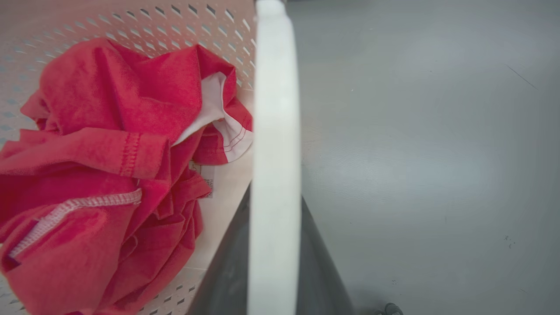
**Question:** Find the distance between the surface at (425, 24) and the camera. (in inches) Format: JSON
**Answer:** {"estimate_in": 9}

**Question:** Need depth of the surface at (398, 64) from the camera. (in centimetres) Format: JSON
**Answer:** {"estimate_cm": 24}

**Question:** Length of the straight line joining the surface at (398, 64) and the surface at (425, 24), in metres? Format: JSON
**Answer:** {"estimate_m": 0.06}

